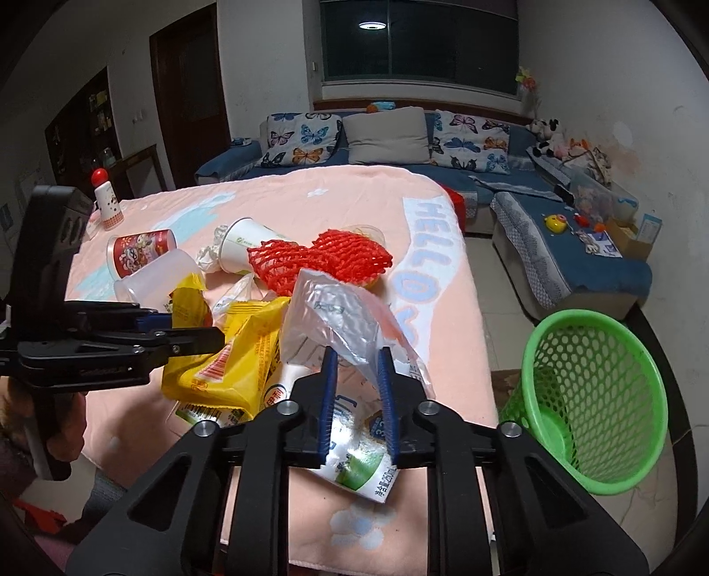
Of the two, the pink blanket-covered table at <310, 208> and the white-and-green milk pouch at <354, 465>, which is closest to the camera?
the white-and-green milk pouch

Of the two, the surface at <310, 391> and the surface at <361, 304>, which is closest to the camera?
the surface at <310, 391>

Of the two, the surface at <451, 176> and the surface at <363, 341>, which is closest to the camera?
the surface at <363, 341>

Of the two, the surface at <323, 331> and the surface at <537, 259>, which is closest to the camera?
the surface at <323, 331>

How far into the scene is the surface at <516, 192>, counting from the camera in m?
1.340 m

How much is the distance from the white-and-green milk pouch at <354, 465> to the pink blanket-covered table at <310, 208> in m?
0.432 m

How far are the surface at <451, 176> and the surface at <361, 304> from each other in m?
1.665 m

